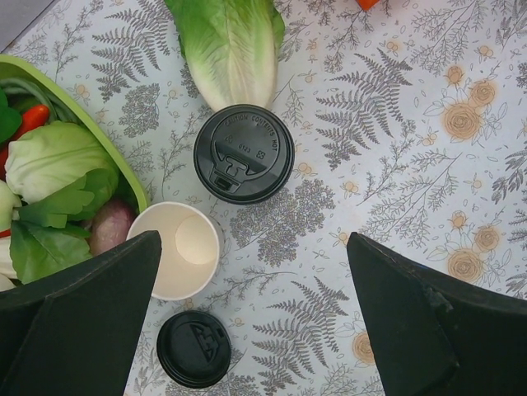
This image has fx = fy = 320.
Q1. Side offset from my fingertips to the lid @ (x=244, y=150), in metres? Format: JSON Use signs: + is right.
A1. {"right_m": -0.011}

Q2. Does the green tray @ (x=13, y=66) lie on the left-hand or right-hand side of the gripper? Format: JSON
A2. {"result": "left"}

Q3. Would the gripper still be short of the green tray @ (x=13, y=66) after advancing 0.1 m in the direction it points? Format: JSON
A3. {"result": true}

Q4. What's the fingertip-to-target distance if the target is the cup @ (x=191, y=237), in metres? Format: JSON
A4. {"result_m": 0.259}

Q5. Approach-axis distance from fingertips to the lid @ (x=244, y=150), please. In metres, please. Format: JSON
A5. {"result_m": 0.131}

